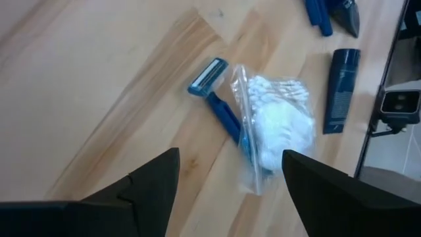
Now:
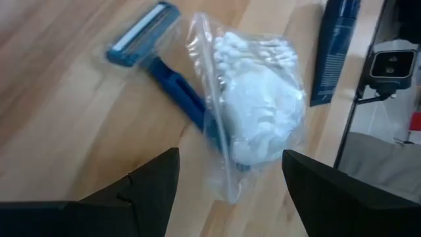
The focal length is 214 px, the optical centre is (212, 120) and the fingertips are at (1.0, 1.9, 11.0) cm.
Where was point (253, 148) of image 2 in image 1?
[274, 156]
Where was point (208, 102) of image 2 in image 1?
[244, 121]
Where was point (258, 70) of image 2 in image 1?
[278, 102]
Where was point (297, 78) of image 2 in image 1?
[308, 108]
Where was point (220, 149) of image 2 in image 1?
[250, 156]
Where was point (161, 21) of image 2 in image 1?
[218, 69]
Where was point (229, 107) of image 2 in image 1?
[258, 125]
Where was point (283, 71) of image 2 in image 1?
[297, 103]
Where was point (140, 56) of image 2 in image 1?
[205, 90]
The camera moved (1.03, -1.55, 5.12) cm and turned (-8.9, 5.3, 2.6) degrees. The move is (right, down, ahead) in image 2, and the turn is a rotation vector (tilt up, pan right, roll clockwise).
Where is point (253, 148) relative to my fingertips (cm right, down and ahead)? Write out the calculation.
Same point in image 1: (274, 156)
Lens distortion: small
With the camera's turn undone = (274, 156) rotated by (8.9, -5.3, -2.6) degrees = (253, 120)
Shift in y = 120 - 148 = -28 px
Pixels from centre = 120 - 120 = 0 px
Depth = (focal length * move down - pixels from centre * move ahead) / shift = (214 * (-1.55) - 0 * 5.12) / (-28) = (-331.7 - 0) / (-28) = -331.7 / (-28) = 11.8 cm
Right of the camera = (x - centre x) * depth / focal length = (253 - 212) * 11.8 / 214 = 2.3 cm
Down from the camera = (y - centre y) * depth / focal length = (148 - 120) * 11.8 / 214 = 1.5 cm
Offset = (right, down, depth) - fingertips = (2.3, 1.5, 11.8) - (1.0, 1.9, 11.0) = (1.3, -0.4, 0.8) cm
Between the fingers? maybe
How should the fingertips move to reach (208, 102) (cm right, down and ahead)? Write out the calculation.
Same point in image 1: (244, 121)
Lens distortion: small
With the camera's turn undone = (244, 121) rotated by (8.9, -5.3, -2.6) degrees = (223, 87)
Shift in x = 223 - 208 = 15 px
Pixels from centre = 223 - 212 = 11 px
Depth = (focal length * move right - pixels from centre * move ahead) / shift = (214 * 1.03 - 11 * 5.12) / 15 = (220.42 - 56.32) / 15 = 164.1 / 15 = 10.9 cm
Right of the camera = (x - centre x) * depth / focal length = (208 - 212) * 10.9 / 214 = -0.2 cm
Down from the camera = (y - centre y) * depth / focal length = (102 - 120) * 10.9 / 214 = -0.9 cm
Offset = (right, down, depth) - fingertips = (-0.2, -0.9, 10.9) - (1.0, 1.9, 11.0) = (-1.2, -2.8, -0.1) cm
Between the fingers? no
